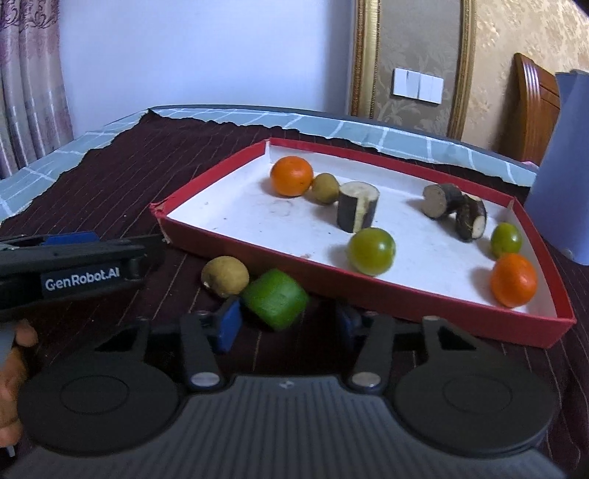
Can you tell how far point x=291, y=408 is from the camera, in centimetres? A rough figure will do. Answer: Around 5cm.
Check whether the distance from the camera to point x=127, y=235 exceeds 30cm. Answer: no
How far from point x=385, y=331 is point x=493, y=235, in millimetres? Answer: ~200mm
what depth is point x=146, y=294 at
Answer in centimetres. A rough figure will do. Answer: Somewhere near 17cm.
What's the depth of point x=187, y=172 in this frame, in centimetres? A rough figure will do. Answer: I'd estimate 32cm.
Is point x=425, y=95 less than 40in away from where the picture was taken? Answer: yes
